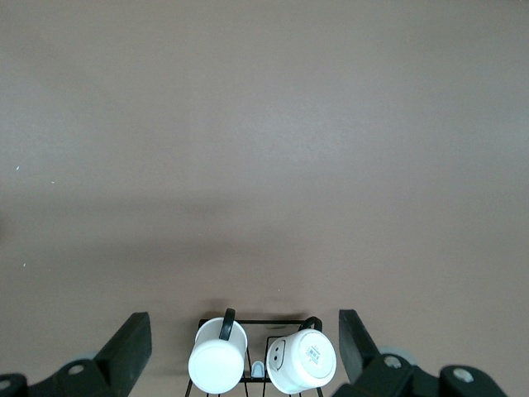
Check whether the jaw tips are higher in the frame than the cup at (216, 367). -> Yes
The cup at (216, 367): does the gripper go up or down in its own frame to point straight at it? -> Down
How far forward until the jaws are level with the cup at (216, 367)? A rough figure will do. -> 0.28 meters
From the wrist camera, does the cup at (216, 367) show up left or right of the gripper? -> Left
